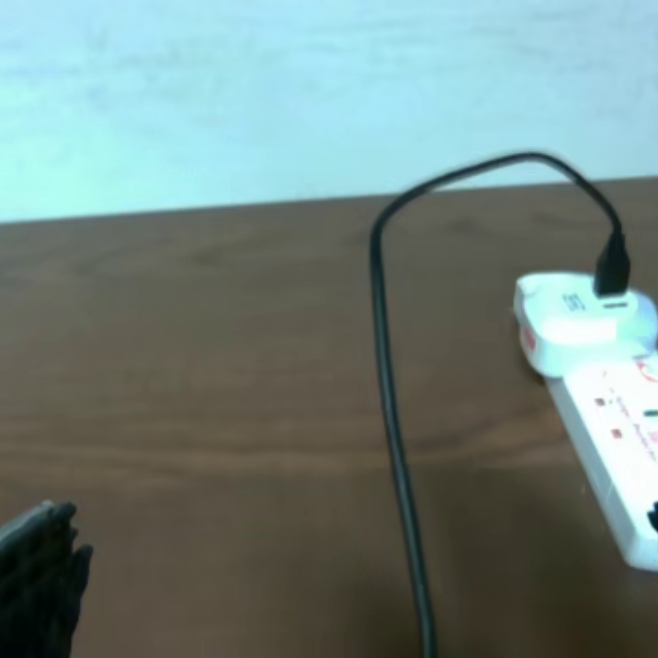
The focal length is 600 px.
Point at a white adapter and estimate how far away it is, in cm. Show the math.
Pixel: (582, 329)
Edges: (520, 330), (653, 303)
Size in pixels = √((653 - 520)² + (330 - 303)²) = 136 px
Actual size ≈ 7.1 cm
Distance = focal length · actual size / size in pixels = 600 · 7.1 / 136 = 31.3 cm
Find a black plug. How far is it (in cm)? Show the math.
Pixel: (611, 284)
Edges: (612, 233), (612, 295)
Size in pixels = 295 - 233 = 62 px
Actual size ≈ 3.4 cm
Distance = focal length · actual size / size in pixels = 600 · 3.4 / 62 = 32.9 cm
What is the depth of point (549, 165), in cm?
58.4
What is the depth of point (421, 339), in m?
0.405
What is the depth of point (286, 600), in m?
0.258
